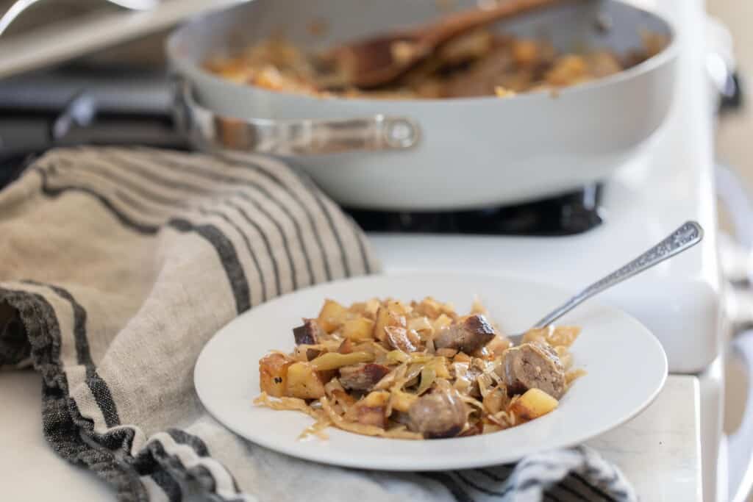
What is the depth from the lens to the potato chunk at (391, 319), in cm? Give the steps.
Edge pixels: (386, 299), (386, 340)
True span across the line of sight ≈ 2.4 cm
Span in the image = 340 − 299 = 41 px
Focal length ≈ 1590 px
Distance from the camera = focal length × true span / span in the image = 1590 × 2.4 / 41 = 93.1 cm
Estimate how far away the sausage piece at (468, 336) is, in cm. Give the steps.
Edge pixels: (436, 349), (485, 318)
True span across the line of sight ≈ 3.4 cm
Span in the image = √((485 − 436)² + (349 − 318)²) = 58 px
Distance from the camera = focal length × true span / span in the image = 1590 × 3.4 / 58 = 93.2 cm
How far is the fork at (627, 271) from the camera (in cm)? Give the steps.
Edge pixels: (529, 331), (697, 222)
True span across the line of sight ≈ 12.4 cm
Span in the image = √((697 − 529)² + (331 − 222)²) = 200 px
Distance from the camera = focal length × true span / span in the image = 1590 × 12.4 / 200 = 98.6 cm
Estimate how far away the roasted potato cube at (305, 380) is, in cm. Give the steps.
Edge pixels: (285, 383), (323, 383)
True span across the line of sight ≈ 2.2 cm
Span in the image = 323 − 285 = 38 px
Distance from the camera = focal length × true span / span in the image = 1590 × 2.2 / 38 = 92.1 cm
